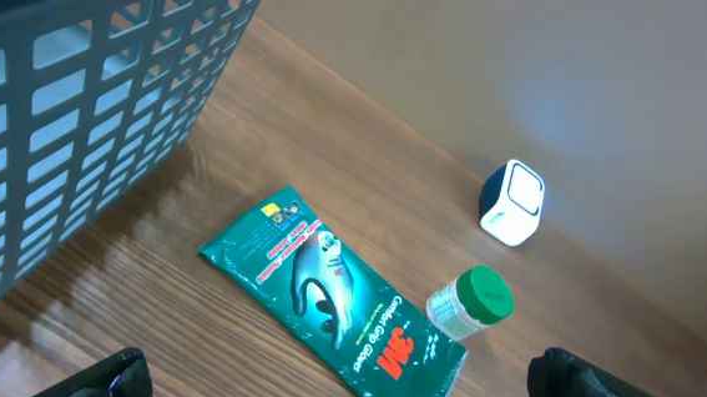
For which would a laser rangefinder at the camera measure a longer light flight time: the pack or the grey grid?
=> the pack
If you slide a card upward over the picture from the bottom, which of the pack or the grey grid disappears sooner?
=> the pack
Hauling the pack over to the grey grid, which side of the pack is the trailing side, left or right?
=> right
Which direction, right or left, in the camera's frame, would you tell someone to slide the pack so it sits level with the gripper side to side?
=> left
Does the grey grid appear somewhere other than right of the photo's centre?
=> yes
